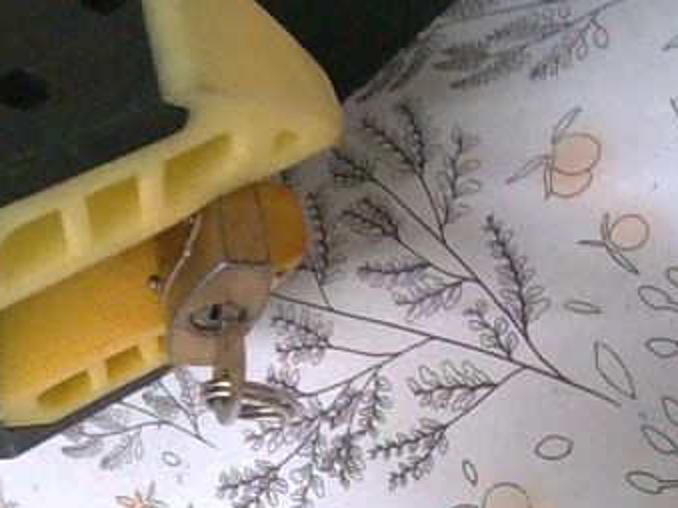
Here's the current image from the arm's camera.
How much distance lies between the tiny brass padlock at 253,239 and the silver key at 227,351, point to point? In centimetres, please.
~2.7 cm
Could you figure out which of the silver key at 227,351 and the spot at 547,115 is farther away?
the spot at 547,115
Depth estimate for the tiny brass padlock at 253,239, please. In centimetres, please.
~10.8 cm
I want to know how far the spot at 571,389 is from the camera. In centimetres, please.
~14.6 cm
Could you work out the distance between the spot at 375,31 and the spot at 571,389? In centimetres, please.
~9.4 cm
